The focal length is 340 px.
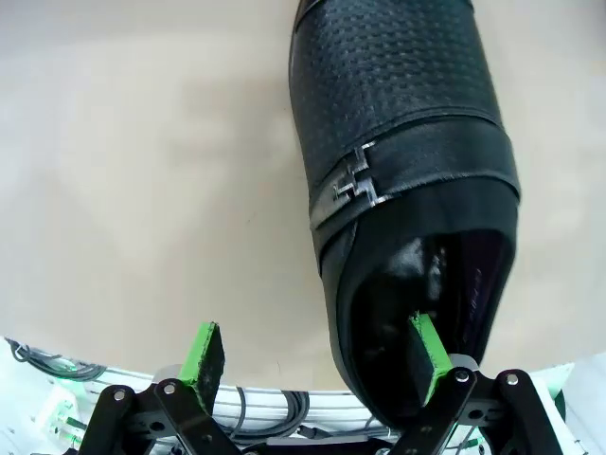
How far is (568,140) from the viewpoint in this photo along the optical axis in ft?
0.602

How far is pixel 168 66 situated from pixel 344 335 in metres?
0.162

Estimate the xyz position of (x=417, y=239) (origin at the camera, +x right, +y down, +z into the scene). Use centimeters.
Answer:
(3.5, 0.3, 10.1)

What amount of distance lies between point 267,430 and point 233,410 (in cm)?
6.0

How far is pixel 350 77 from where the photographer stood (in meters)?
0.125

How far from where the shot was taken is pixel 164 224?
0.633ft

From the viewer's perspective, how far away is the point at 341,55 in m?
0.128

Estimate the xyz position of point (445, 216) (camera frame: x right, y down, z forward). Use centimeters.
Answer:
(4.4, -0.4, 9.8)

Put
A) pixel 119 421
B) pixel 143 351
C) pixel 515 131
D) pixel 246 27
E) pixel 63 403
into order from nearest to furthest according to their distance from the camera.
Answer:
pixel 119 421
pixel 246 27
pixel 515 131
pixel 143 351
pixel 63 403

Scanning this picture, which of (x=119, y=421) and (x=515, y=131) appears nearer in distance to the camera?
(x=119, y=421)

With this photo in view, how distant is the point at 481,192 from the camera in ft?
0.322

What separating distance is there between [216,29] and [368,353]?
0.176 metres

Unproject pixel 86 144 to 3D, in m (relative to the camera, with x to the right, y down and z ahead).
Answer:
(-0.130, -0.051, 0.174)

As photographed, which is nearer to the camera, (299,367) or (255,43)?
(255,43)

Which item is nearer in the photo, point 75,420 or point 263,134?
point 263,134

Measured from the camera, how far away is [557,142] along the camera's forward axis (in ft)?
0.603

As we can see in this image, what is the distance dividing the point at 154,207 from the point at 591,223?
31.9 cm

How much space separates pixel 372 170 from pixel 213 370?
0.094 meters

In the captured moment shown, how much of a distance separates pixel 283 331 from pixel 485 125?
17.2 cm

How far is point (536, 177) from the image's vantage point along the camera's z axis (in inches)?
7.54

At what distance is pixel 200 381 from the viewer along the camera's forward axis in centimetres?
10.5

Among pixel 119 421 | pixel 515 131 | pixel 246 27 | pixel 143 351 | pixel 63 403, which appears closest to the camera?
pixel 119 421

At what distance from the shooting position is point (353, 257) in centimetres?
11.3
